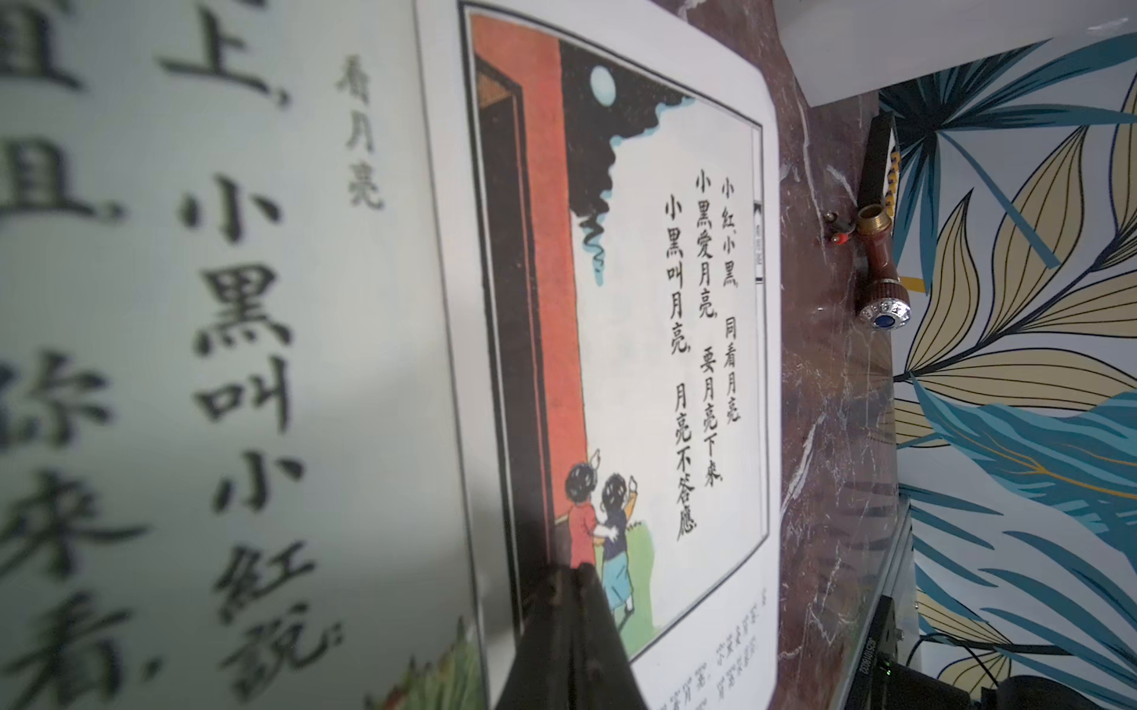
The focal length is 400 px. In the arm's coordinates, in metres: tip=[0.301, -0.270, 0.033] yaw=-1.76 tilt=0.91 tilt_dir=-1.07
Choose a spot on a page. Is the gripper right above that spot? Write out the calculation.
Page: at (601, 122)
Where the gripper would land: (567, 578)
Error right in the picture ≈ 0.012 m
Error up in the picture ≈ 0.110 m
Picture right, in the arm's axes = (cos(yaw), sin(yaw)) = (cos(-1.76), sin(-1.76)) = (-0.188, -0.982)
Picture up, in the arm's axes = (-sin(yaw), cos(yaw)) = (0.982, -0.188)
Move = error right · picture right + error up · picture up = 0.012 · (-0.188, -0.982) + 0.110 · (0.982, -0.188) = (0.106, -0.032) m
Goal = tip + move = (0.301, -0.270) + (0.106, -0.032) = (0.407, -0.302) m
Length of the move = √(0.106² + (-0.032)²) = 0.111 m
Lined up (within 0.02 m)? 0.111 ≥ 0.02, so no
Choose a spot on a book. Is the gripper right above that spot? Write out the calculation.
Book: at (392, 287)
Where the gripper would land: (567, 578)
Error right in the picture ≈ -0.042 m
Error up in the picture ≈ 0.060 m
Picture right, in the arm's axes = (cos(yaw), sin(yaw)) = (cos(-1.76), sin(-1.76)) = (-0.188, -0.982)
Picture up, in the arm's axes = (-sin(yaw), cos(yaw)) = (0.982, -0.188)
Move = error right · picture right + error up · picture up = -0.042 · (-0.188, -0.982) + 0.060 · (0.982, -0.188) = (0.067, 0.030) m
Goal = tip + move = (0.301, -0.270) + (0.067, 0.030) = (0.368, -0.240) m
Length of the move = √(0.067² + 0.030²) = 0.073 m
Lined up (within 0.02 m)? 0.073 ≥ 0.02, so no
